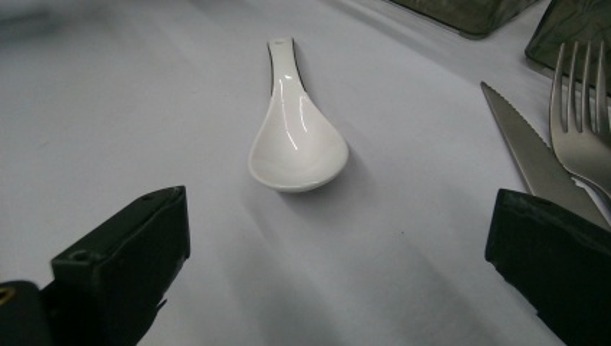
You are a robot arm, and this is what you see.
Which is nearer in depth, the knife at (538, 163) or the spot at (95, 56)? knife at (538, 163)
Determine the distance from the white ceramic spoon at (296, 142) to the knife at (538, 163). In millimetres, please. Leave out the unit. 105
Please tell me the depth of the white ceramic spoon at (296, 142) as seen from the camera. In millimetres, please. Leave out the unit. 146
Tell me the distance between the camera and the spot at (274, 192). In millimetres, please. Leave out the unit. 141
From this vantage point, how far off is the spot at (551, 49)? In millimetres, please. Leave out the unit. 156
What's the z-distance of the spot at (301, 218) from the camera? In millimetres, please. Leave out the unit. 132
Looking at this photo, is the spot at (565, 274) farther from the camera than the spot at (552, 101)? No
